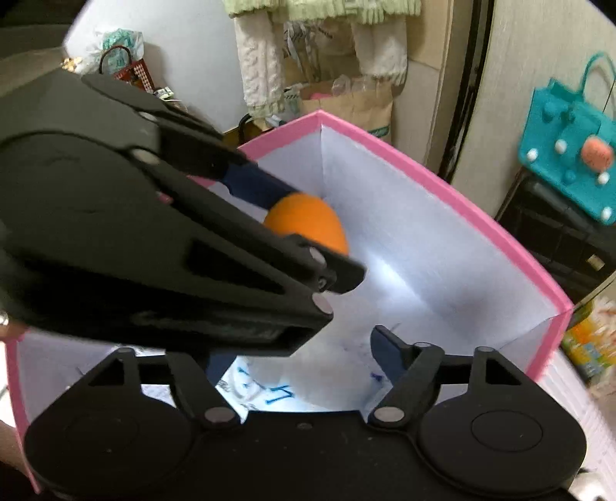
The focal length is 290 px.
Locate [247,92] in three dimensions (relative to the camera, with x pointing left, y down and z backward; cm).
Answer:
(15.7, -48.6, -68.2)

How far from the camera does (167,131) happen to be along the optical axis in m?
0.096

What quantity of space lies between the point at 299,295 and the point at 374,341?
80 millimetres

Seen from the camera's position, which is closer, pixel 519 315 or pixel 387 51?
pixel 519 315

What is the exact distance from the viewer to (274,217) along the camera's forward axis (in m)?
0.140

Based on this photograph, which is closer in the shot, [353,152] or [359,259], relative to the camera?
[353,152]

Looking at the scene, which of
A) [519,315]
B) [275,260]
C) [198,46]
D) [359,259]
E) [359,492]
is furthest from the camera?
[198,46]

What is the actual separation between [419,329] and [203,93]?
1.300 m

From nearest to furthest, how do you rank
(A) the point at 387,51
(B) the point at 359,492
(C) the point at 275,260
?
1. (B) the point at 359,492
2. (C) the point at 275,260
3. (A) the point at 387,51

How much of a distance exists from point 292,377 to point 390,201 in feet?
0.442

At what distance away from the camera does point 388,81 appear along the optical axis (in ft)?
2.649

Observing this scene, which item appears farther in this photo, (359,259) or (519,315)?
(359,259)

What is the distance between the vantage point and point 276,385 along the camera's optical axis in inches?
7.09

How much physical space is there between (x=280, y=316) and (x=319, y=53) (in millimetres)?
1265

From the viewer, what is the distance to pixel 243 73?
635mm

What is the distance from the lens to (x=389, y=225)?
7.88 inches

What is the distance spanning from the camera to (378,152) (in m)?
0.166

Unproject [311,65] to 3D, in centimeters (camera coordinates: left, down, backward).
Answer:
(-3.4, -88.5, -103.5)

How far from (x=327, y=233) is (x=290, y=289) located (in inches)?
2.67

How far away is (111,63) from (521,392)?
1.194m

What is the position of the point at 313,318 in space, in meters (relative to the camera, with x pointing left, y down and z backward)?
(-0.003, 0.013, -0.073)

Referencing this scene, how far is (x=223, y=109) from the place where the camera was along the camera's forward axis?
46.58 inches

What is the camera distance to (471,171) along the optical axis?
77.7 cm
